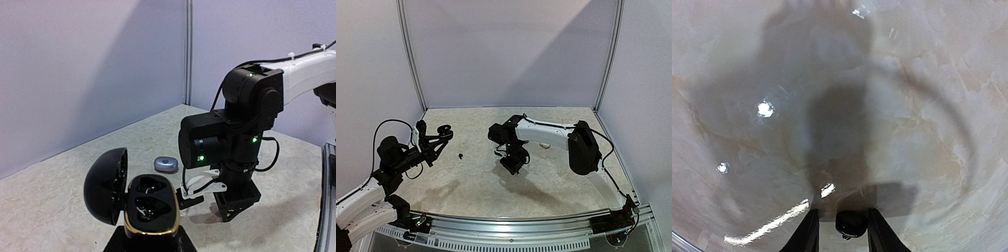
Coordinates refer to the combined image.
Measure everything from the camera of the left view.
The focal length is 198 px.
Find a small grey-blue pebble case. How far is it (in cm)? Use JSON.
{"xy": [166, 163], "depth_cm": 49.9}
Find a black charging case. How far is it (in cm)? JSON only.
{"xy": [149, 206], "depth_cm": 7.9}
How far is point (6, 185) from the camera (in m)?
0.434
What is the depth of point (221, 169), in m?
0.304
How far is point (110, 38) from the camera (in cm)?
61.9
